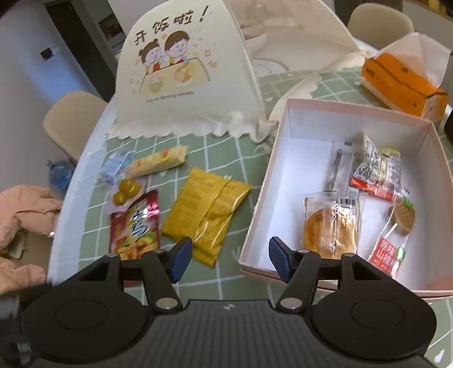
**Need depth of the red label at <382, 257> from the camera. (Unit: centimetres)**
16.0 centimetres

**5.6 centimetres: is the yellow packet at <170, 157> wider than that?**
no

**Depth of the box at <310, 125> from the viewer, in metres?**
0.252 metres

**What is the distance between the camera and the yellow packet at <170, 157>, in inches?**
11.8 inches

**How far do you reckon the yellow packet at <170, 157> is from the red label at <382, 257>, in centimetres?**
29.9 centimetres

